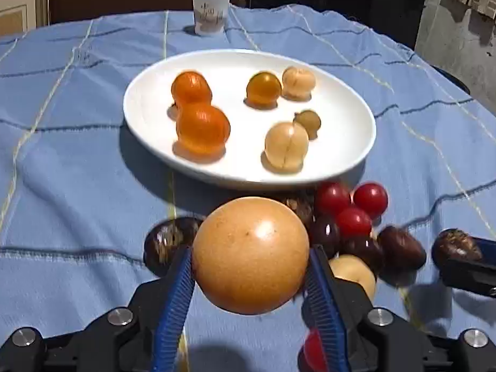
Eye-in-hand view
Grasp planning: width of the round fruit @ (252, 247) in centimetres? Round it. 4
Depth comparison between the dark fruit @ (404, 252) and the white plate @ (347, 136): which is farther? white plate
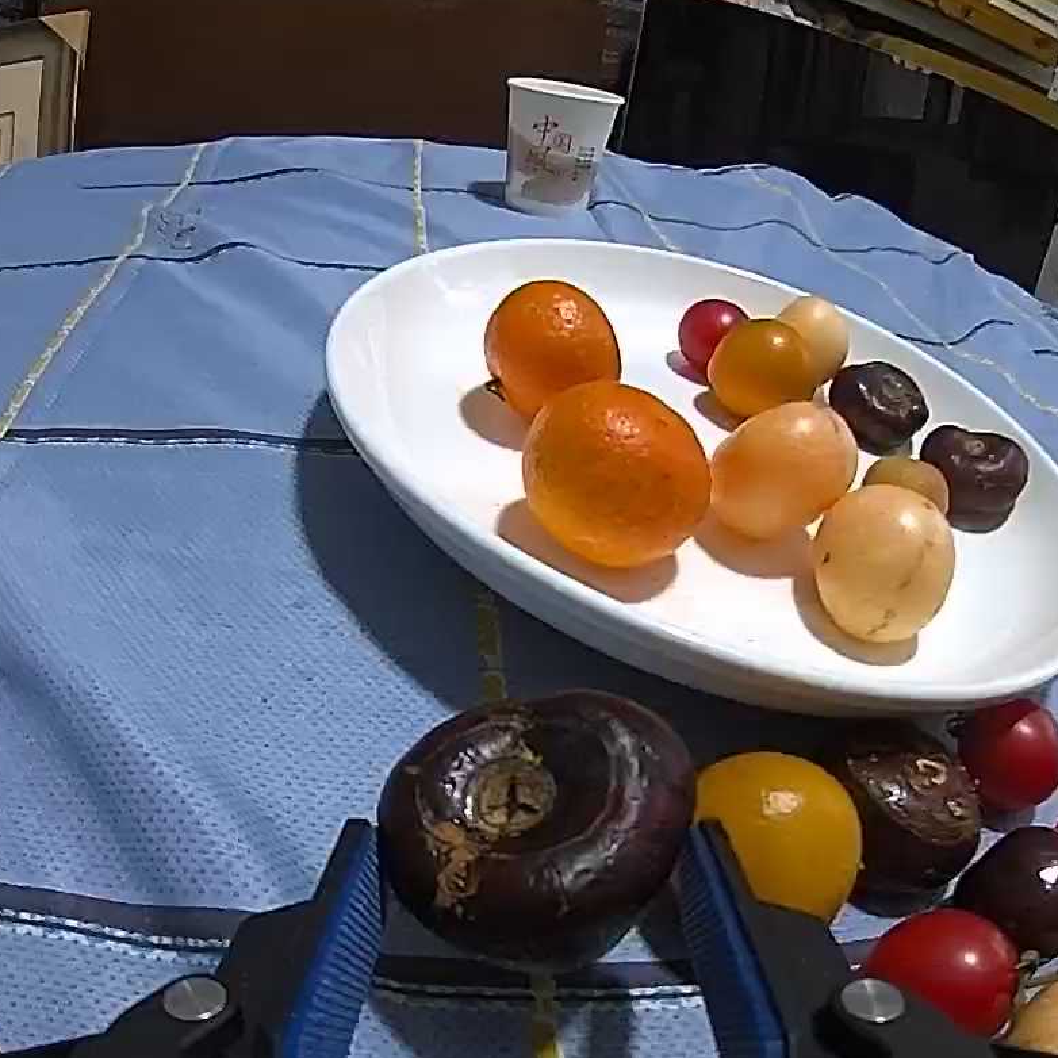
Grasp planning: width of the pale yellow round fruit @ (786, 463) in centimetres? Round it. 3
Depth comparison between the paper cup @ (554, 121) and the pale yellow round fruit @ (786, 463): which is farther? paper cup
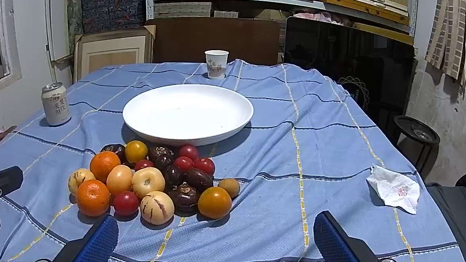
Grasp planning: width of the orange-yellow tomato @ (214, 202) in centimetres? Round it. 4
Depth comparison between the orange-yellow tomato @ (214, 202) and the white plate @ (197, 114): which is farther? white plate
